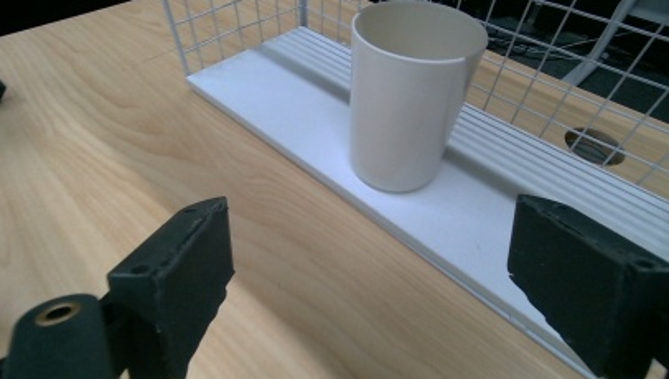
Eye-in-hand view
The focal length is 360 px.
the spot at pixel (455, 287) to the spot at pixel (590, 292) depth separation - 6in
viewer distance to the spot at pixel (27, 257) - 9in
the spot at pixel (173, 89) minus the spot at pixel (376, 287) depth - 5in
viewer distance to the spot at pixel (122, 147) - 12in
the spot at pixel (358, 236) depth value - 10in
